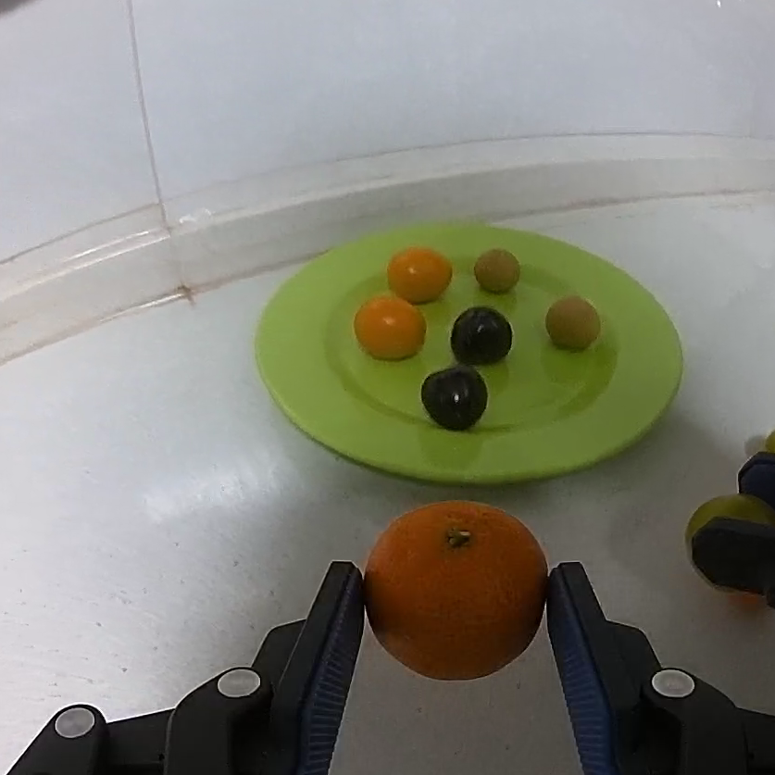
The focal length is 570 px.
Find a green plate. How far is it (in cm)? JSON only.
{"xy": [561, 411], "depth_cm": 26.1}
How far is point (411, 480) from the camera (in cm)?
23.4
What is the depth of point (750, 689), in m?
0.170
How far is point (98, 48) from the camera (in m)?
0.221
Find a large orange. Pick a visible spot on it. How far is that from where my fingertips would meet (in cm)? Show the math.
Where the fingertips would meet: at (453, 580), depth ≈ 13.1 cm
Large orange: at (458, 574), depth ≈ 10.9 cm
Ahead = object depth - fingertip depth = 10.9 - 13.1 = -2.2 cm
Right of the fingertips ≈ 0.1 cm
Down from the fingertips ≈ -0.7 cm
Distance = √(ahead² + right² + down²) = √((-2.2)² + 0.1² + (-0.7)²) = 2.3 cm
